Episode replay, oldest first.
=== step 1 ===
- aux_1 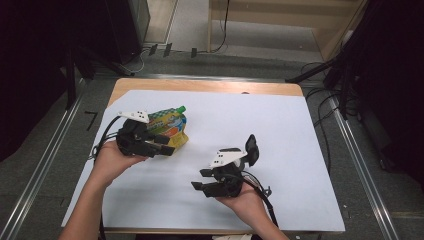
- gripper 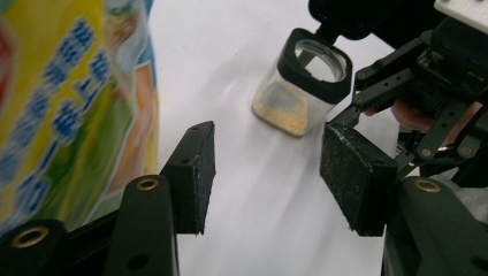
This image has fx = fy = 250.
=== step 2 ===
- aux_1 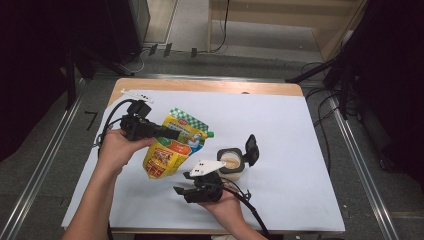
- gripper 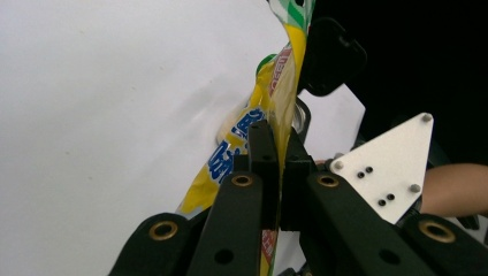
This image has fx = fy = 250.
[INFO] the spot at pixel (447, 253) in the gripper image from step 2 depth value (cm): 5
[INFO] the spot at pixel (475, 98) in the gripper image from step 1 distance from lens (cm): 17
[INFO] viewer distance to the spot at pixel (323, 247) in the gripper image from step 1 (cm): 24
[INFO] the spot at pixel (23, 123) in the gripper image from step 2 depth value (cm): 21
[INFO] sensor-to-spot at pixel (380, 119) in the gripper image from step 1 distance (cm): 37
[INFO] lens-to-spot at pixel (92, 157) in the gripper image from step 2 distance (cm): 23
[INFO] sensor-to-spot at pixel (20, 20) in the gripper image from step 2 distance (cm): 24
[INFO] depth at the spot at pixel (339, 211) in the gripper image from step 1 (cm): 26
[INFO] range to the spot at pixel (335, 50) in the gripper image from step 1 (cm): 26
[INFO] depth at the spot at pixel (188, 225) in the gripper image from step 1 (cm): 8
